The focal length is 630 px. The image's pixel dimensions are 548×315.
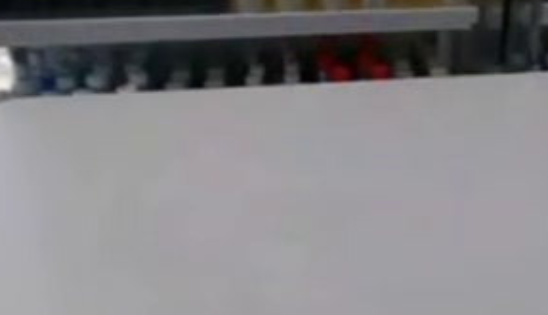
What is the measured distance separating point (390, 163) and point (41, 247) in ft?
0.811

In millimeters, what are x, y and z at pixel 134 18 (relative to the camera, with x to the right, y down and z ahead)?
(-219, -225, 1122)

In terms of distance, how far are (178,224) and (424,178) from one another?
179 millimetres

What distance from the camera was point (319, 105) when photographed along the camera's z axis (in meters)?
0.589

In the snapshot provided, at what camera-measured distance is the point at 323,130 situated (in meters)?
0.546

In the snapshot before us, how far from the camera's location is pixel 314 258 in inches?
15.41

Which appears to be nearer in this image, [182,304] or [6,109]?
[182,304]

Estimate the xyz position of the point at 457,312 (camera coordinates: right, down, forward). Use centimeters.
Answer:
(10.2, 8.6, 33.5)

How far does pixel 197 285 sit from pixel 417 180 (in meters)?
0.181

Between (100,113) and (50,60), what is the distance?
84.1 centimetres

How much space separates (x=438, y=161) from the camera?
19.10 inches

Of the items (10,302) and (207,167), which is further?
(207,167)

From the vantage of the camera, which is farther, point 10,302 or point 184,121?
point 184,121

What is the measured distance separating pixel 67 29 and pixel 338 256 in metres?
0.870

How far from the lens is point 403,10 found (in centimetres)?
111.8

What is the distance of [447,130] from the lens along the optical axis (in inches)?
20.87

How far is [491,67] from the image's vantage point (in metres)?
1.109

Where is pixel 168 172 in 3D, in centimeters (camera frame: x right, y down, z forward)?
(-7.6, 1.3, 50.1)

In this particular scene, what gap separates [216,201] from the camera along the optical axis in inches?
18.10

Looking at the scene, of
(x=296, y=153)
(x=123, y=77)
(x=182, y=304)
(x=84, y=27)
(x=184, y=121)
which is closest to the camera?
(x=182, y=304)

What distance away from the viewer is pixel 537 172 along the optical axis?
1.506 feet

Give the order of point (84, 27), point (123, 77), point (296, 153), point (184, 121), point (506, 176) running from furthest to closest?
point (123, 77) > point (84, 27) > point (184, 121) > point (296, 153) > point (506, 176)

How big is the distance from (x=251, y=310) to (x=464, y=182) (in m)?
0.195
